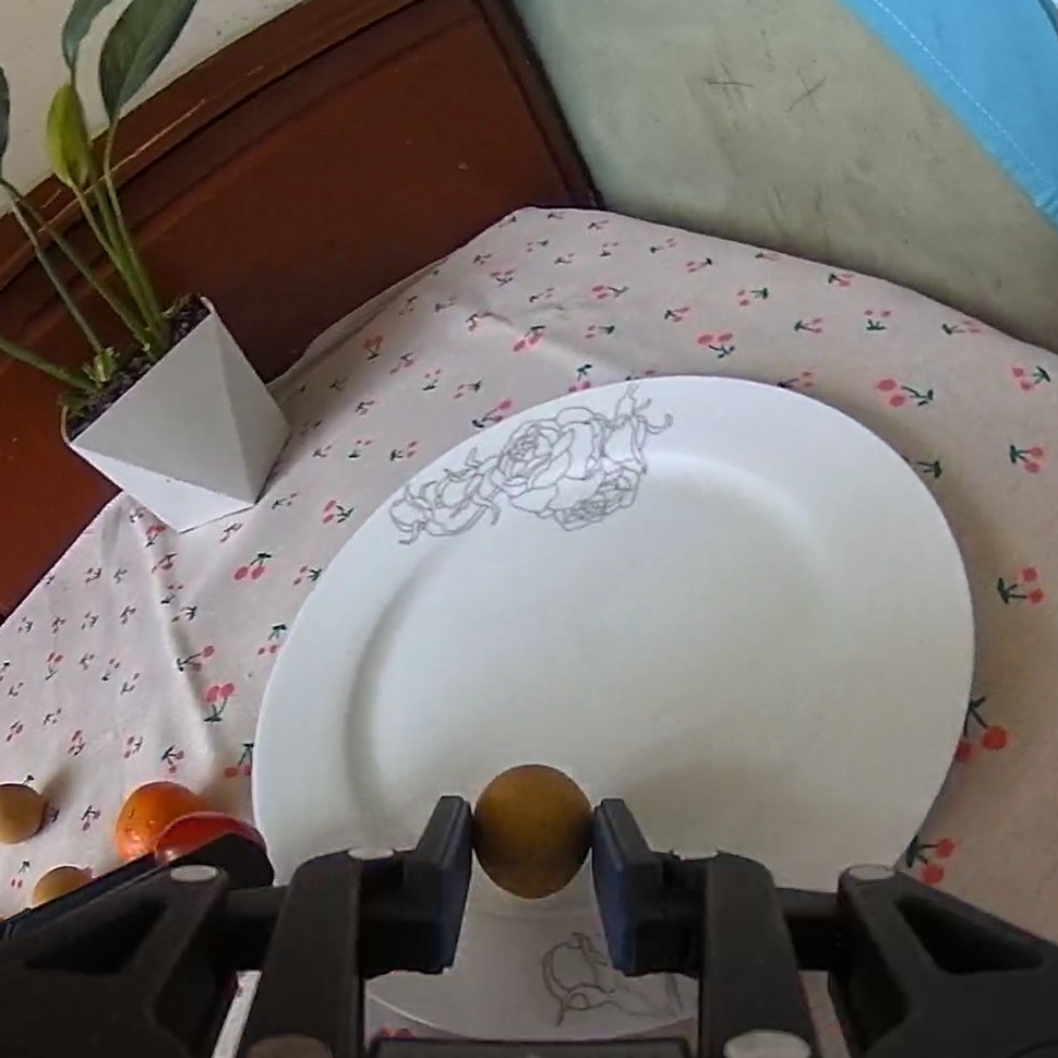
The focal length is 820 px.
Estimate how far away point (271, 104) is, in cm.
33.3
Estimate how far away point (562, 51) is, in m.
0.37
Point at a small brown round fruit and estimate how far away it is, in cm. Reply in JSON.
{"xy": [13, 810], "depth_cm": 27.6}
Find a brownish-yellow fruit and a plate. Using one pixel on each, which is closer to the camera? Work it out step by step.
Brownish-yellow fruit: pixel (534, 816), depth ~ 13.6 cm
Plate: pixel (692, 594), depth ~ 21.3 cm
Depths: 13.6 < 21.3
Answer: brownish-yellow fruit
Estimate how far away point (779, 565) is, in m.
0.20
